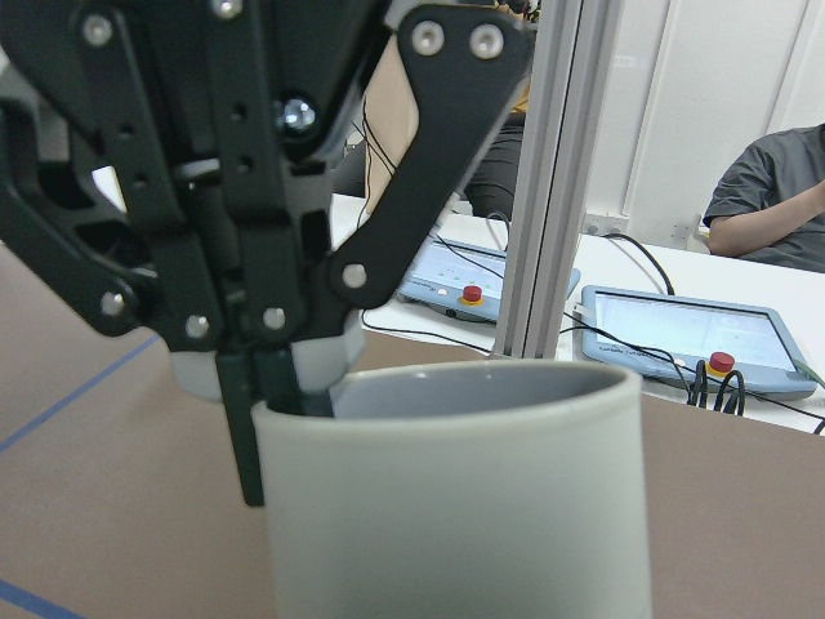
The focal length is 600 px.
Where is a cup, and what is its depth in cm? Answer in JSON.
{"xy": [473, 489], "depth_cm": 11.1}
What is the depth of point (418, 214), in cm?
12.1
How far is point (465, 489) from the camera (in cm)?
11.1
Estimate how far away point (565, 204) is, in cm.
53.0
